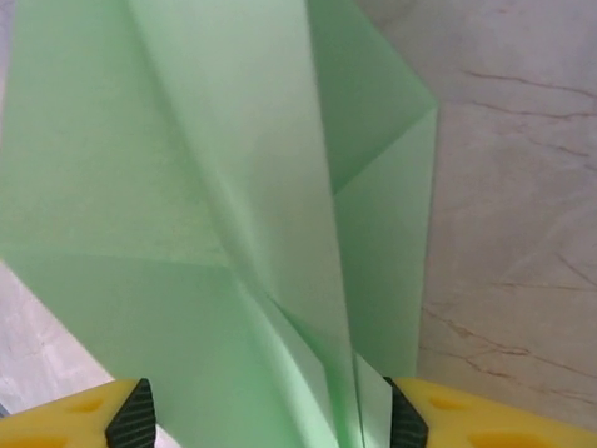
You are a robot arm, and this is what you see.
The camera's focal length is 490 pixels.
Estimate the camera's range to the paper @ [172, 210]. Report lengths in millimeters. No need to be exact. About 104 millimetres
lateral delta fingertips to the paper @ [172, 210]
Report lengths in millimeters. No need to be exact. 20 millimetres left
